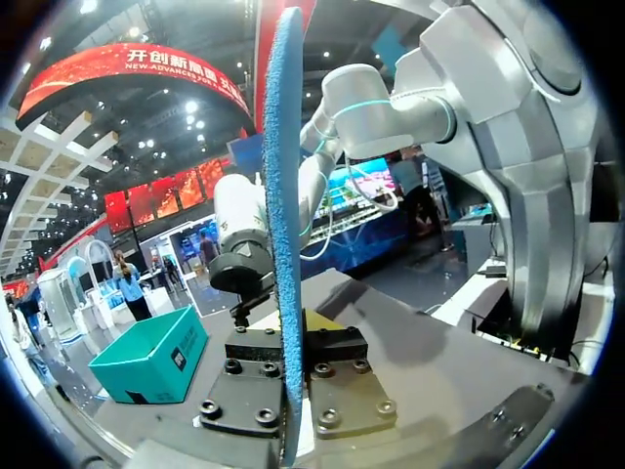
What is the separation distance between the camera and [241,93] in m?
4.488

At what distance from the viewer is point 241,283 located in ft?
0.974

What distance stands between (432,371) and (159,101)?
19.131 ft

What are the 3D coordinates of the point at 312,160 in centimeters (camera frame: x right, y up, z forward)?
(2.0, 22.4, 60.8)

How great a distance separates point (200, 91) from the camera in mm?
3631

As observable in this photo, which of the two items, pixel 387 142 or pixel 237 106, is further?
pixel 237 106

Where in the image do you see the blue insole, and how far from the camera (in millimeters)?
(284, 245), 57 millimeters

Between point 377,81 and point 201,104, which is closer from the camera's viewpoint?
point 377,81

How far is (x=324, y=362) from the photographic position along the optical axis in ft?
0.233

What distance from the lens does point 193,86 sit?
337.6 centimetres

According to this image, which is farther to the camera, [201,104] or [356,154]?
[201,104]

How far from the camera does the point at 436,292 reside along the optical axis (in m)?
1.596

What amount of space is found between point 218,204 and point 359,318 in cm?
44.6

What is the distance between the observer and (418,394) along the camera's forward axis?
0.682ft

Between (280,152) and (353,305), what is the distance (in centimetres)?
60.8

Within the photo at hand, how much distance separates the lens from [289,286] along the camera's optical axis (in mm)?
60

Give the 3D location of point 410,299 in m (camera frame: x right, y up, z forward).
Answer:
(0.980, -0.612, 1.681)

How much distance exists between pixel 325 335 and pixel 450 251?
2874 millimetres
